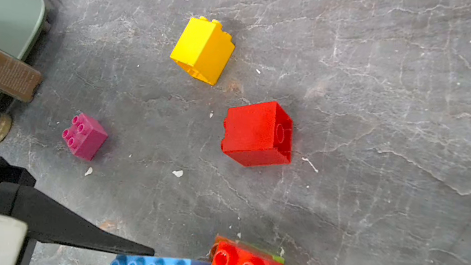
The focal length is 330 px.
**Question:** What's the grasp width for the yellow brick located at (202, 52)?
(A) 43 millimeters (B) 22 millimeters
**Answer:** (A)

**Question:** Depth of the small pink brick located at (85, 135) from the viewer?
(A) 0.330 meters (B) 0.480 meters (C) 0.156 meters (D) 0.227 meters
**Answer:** (A)

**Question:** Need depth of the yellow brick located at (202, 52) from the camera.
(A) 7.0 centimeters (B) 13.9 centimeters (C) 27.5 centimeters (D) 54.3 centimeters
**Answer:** (C)

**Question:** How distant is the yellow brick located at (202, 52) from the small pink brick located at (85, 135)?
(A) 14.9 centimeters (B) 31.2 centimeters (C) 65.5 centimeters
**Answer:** (A)

